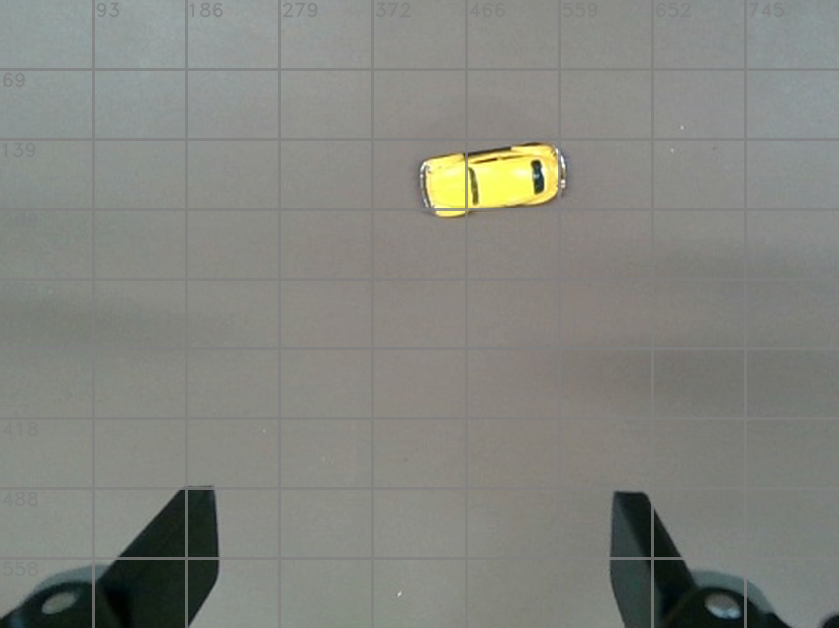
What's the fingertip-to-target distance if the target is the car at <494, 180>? Approximately 37.2 cm.
